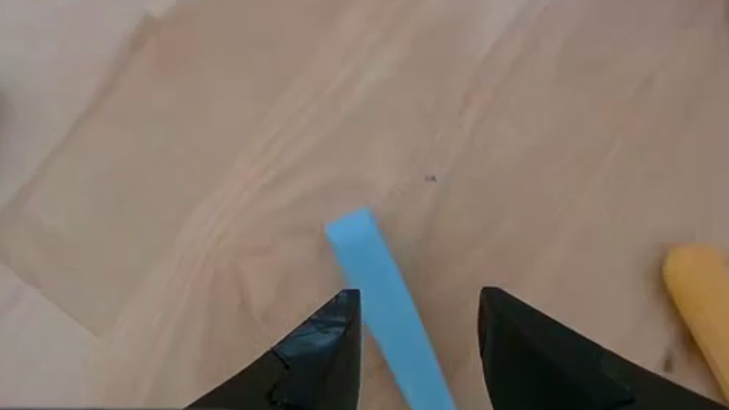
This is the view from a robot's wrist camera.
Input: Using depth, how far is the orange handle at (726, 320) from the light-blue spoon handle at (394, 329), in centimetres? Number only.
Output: 9.7
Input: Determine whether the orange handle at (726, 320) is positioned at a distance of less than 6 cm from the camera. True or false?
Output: false
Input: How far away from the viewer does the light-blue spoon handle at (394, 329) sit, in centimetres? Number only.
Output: 14.3
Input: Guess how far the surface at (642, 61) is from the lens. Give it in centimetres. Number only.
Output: 15.3
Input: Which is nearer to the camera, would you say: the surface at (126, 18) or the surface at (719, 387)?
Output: surface at (719, 387)
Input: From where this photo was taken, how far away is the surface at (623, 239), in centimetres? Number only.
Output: 14.6
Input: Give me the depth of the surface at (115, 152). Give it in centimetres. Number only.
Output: 15.7
